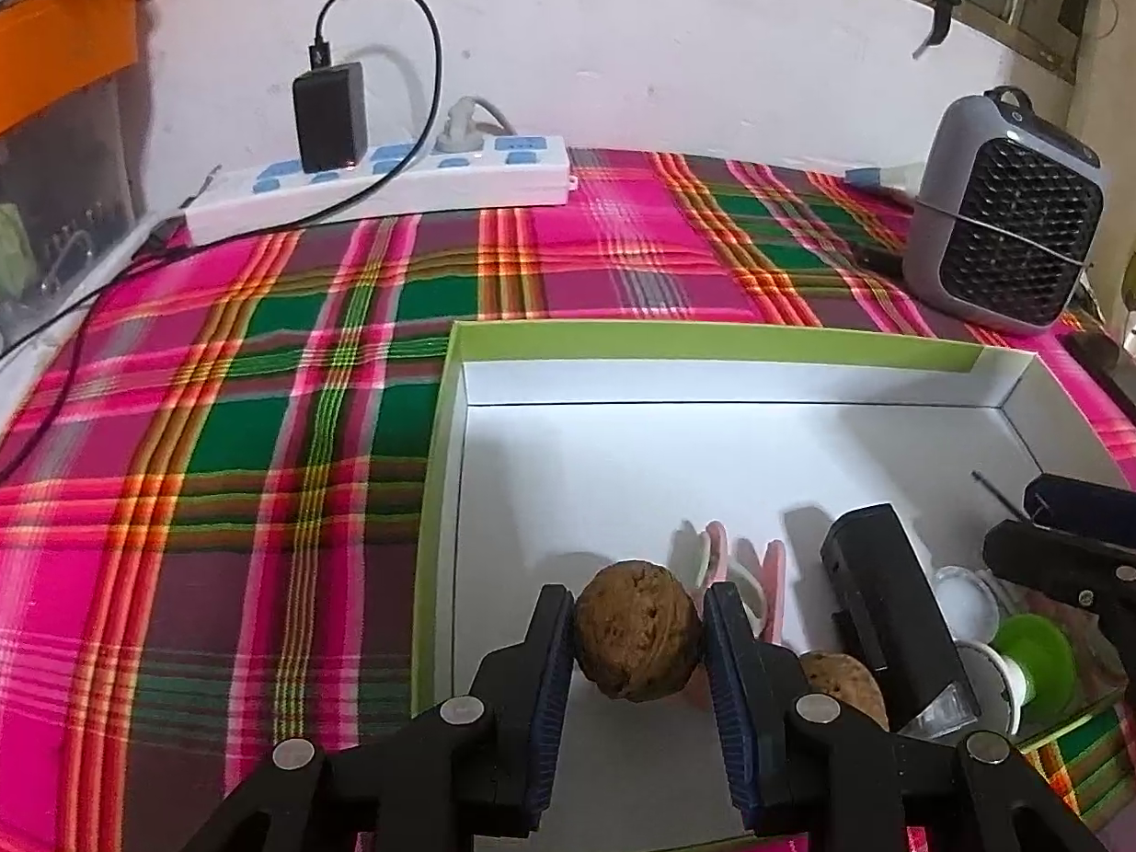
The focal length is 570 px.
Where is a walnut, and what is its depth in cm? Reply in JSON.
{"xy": [639, 630], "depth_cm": 10.7}
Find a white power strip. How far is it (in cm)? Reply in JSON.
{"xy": [517, 169], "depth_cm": 29.8}
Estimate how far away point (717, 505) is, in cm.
17.4
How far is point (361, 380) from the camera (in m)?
0.195
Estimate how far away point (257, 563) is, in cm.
13.9
